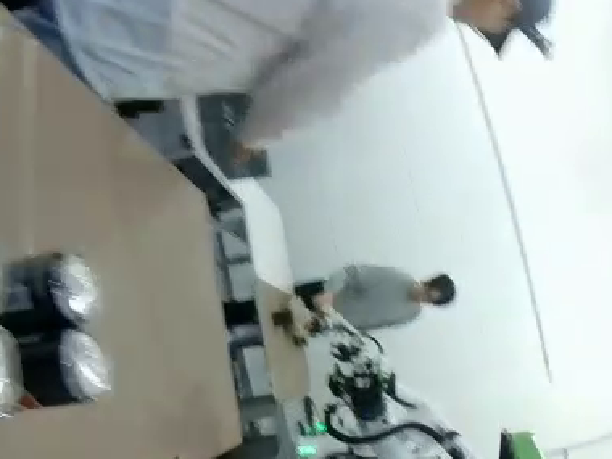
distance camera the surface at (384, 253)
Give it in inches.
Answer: 176.9 in
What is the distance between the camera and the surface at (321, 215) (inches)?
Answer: 182.7 in
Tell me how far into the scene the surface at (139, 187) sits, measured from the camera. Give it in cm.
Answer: 97.7 cm
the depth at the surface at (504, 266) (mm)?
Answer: 4276 mm
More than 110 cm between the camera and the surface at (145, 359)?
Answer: Nope
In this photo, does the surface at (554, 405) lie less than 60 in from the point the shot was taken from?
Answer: Nope
